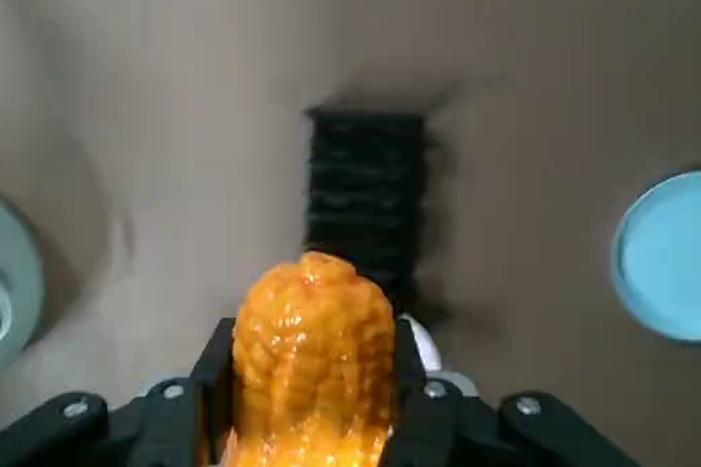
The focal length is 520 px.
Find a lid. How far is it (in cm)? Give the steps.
Position in the image: (696, 240)
Endpoints: (693, 171), (693, 339)
Size in the image = 339 - 171 = 168 px
Actual size: about 18.6 cm
Distance = focal length * actual size / size in the image = 520 * 18.6 / 168 = 57.6 cm
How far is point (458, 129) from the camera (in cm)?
58.0
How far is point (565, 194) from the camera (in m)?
0.576
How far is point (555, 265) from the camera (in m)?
0.584
